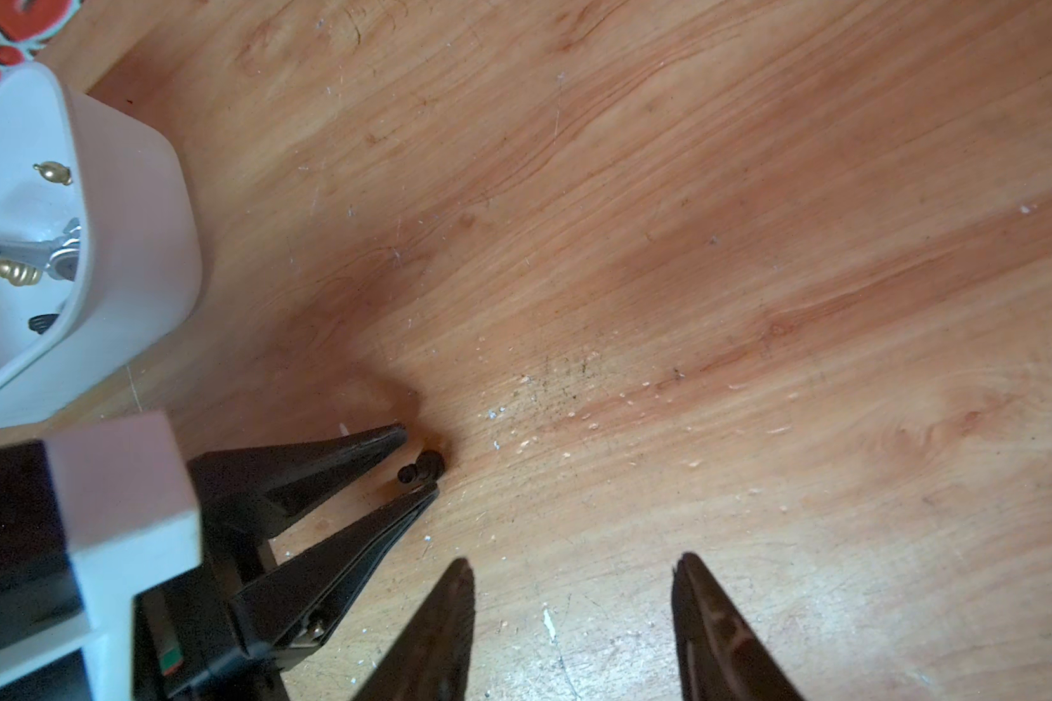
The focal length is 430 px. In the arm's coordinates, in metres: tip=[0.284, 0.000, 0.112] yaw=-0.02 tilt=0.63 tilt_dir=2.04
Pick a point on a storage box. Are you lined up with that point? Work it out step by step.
Storage box: at (139, 241)
Going straight down, the gripper lands at: (651, 477)
Error right in the image ~ -0.290 m
Error up in the image ~ 0.111 m
Image right, in the arm's axes = (cos(yaw), sin(yaw)) = (cos(-0.02), sin(-0.02)) = (1.000, -0.020)
Image up, in the arm's axes = (-sin(yaw), cos(yaw)) = (0.020, 1.000)
Move = error right * image right + error up * image up = -0.290 * (1.000, -0.020) + 0.111 * (0.020, 1.000) = (-0.288, 0.117) m
New position = tip + move = (0.284, 0.000) + (-0.288, 0.117) = (-0.004, 0.117) m
Distance to move = sqrt((-0.288)**2 + 0.117**2) = 0.311 m
Lined up (within 0.02 m)? 0.311 >= 0.02, so no
